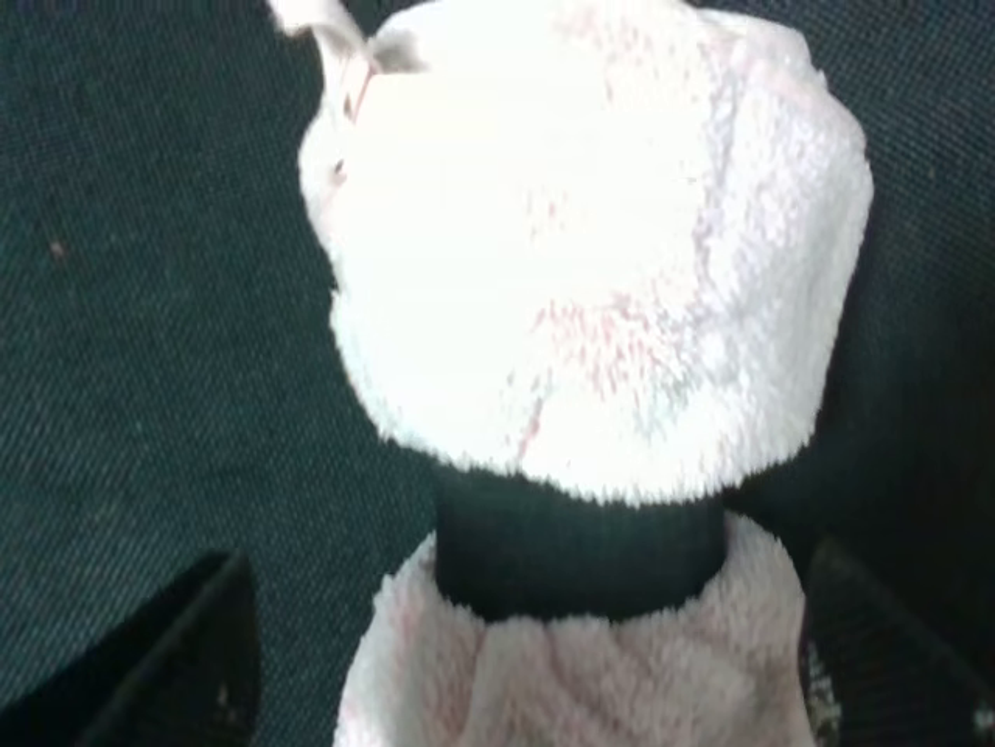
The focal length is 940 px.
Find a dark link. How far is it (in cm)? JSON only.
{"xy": [579, 551], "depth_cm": 15.2}
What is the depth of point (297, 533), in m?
0.213
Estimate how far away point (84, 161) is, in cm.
19.9
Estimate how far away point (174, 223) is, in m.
0.202
